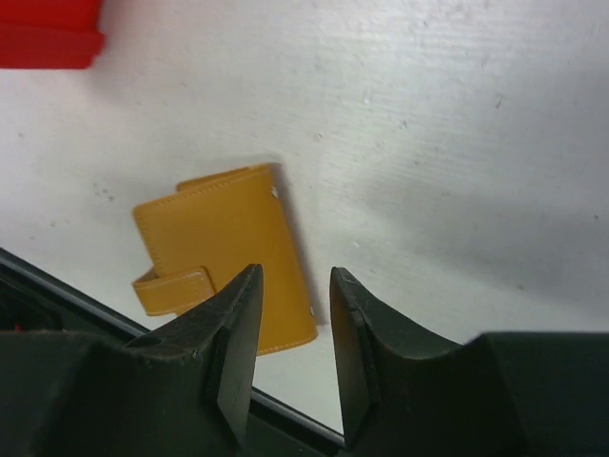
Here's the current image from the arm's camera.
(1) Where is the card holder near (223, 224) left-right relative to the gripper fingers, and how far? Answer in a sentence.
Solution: Centering the tool tip on the card holder near (223, 224) calls for a sideways translation of 1.6 in to the left.
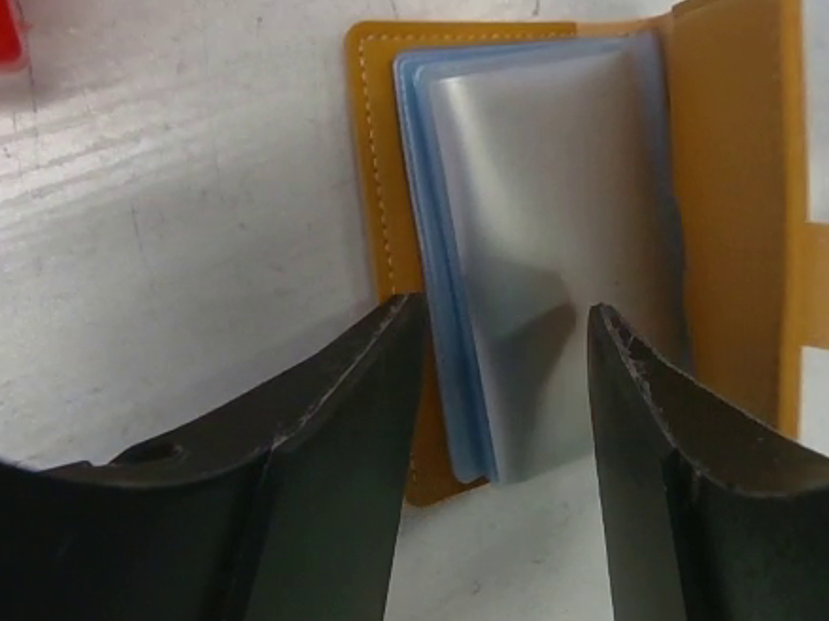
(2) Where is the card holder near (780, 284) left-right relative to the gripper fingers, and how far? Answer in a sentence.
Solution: Centering the tool tip on the card holder near (780, 284) calls for a sideways translation of 2.0 in to the right.
